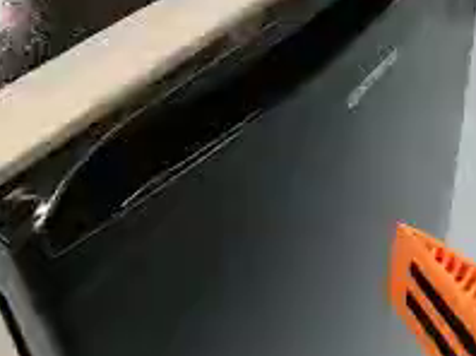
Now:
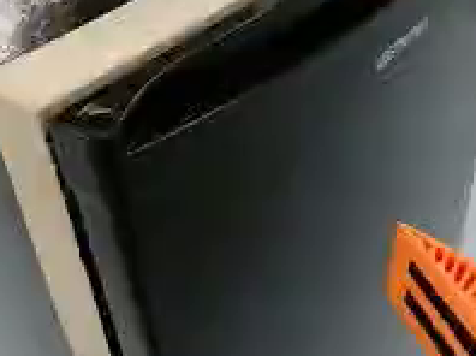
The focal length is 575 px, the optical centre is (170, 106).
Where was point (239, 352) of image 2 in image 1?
out of view
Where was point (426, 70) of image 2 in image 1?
[401, 99]
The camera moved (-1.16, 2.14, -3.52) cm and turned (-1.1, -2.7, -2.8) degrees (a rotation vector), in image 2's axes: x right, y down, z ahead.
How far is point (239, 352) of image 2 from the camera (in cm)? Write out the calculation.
Same point in image 1: out of view, so can't triangulate
Estimated depth ≈ 33.9 cm
